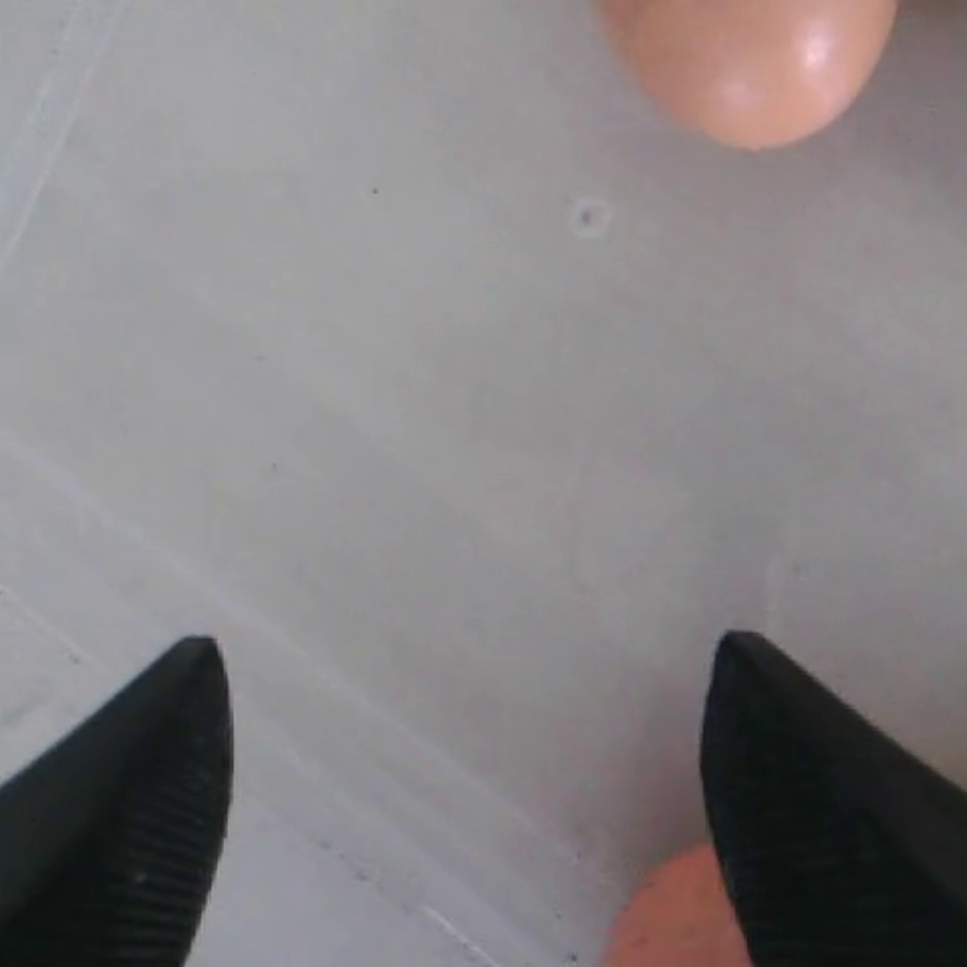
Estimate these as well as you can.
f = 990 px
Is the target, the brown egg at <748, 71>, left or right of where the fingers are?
Right.
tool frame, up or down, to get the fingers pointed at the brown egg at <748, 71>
Up.
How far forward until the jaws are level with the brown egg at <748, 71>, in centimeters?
3.4 centimeters.
